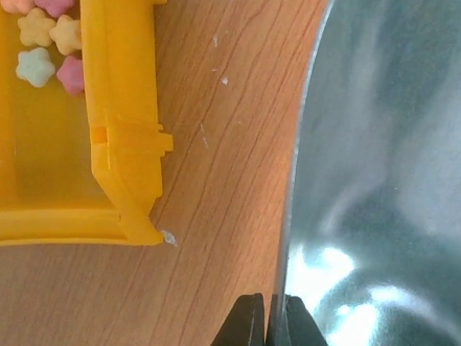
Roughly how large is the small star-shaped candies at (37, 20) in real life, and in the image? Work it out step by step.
Real size: about 2.3 cm
Opposite edges: (37, 7), (37, 45)
Apparent size = 45 - 7 = 38 px
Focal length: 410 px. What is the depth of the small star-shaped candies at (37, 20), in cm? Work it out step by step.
Depth = focal length * real size / apparent size = 410 * 2.3 / 38 = 24.8 cm
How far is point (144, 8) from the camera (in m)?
0.230
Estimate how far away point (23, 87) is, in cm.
25.9
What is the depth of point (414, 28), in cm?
23.5
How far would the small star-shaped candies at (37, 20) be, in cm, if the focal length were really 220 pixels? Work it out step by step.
Depth = focal length * real size / apparent size = 220 * 2.3 / 38 = 13.3 cm
